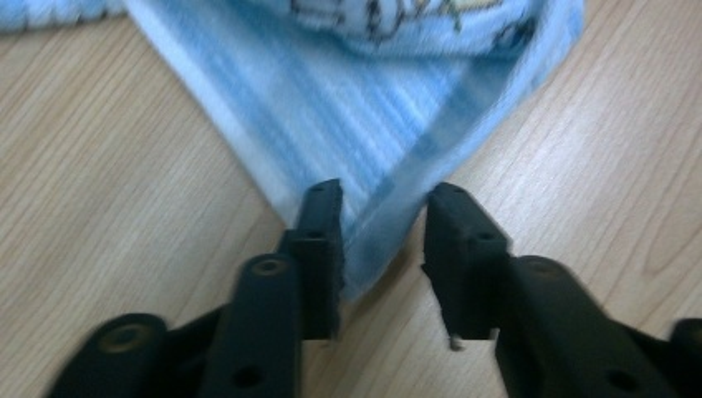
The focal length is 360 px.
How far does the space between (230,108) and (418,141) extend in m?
0.064

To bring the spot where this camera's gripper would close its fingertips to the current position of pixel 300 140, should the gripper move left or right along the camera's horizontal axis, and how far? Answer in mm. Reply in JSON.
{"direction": "left", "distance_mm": 27}

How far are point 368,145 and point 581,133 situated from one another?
0.073 meters

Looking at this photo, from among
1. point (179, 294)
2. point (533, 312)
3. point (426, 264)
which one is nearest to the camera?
point (533, 312)

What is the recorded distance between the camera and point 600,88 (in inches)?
4.82

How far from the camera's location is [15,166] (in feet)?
0.399

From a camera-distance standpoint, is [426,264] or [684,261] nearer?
[426,264]

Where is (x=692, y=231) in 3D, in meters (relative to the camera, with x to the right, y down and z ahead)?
(0.116, 0.011, 0.121)

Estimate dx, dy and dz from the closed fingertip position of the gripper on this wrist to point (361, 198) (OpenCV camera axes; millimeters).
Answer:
(-7, -8, -9)

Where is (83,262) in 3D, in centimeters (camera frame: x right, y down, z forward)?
(-9.1, 2.2, 12.1)

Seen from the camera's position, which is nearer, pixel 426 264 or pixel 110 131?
pixel 426 264

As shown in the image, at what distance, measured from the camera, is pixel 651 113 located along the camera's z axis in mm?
122

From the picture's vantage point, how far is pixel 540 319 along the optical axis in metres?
0.056

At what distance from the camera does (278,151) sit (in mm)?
122

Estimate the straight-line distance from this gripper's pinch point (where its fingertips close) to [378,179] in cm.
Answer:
1.6

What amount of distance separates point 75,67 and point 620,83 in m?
0.187

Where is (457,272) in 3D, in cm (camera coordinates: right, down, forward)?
(2.3, 1.6, 7.7)

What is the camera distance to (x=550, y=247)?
0.121 m

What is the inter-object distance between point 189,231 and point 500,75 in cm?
11.7

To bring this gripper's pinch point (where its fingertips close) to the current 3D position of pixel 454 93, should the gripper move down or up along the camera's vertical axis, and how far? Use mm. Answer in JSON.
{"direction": "up", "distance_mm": 40}

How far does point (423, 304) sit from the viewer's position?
4.75 inches

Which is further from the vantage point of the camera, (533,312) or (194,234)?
(194,234)

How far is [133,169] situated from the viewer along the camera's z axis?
0.399 feet

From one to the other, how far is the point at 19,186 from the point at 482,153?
6.22 inches

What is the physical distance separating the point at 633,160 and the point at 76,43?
195mm

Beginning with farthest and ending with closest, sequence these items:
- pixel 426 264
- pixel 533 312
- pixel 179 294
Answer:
1. pixel 179 294
2. pixel 426 264
3. pixel 533 312

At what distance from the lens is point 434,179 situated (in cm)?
10.0
